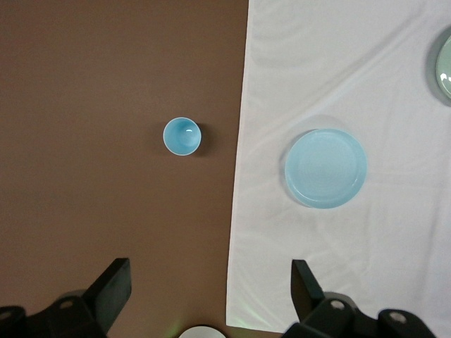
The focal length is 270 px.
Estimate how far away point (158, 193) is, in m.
0.648
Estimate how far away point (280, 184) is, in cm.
63.4
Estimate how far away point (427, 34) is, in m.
0.573
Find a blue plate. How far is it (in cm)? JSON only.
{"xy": [325, 168], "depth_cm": 62.0}
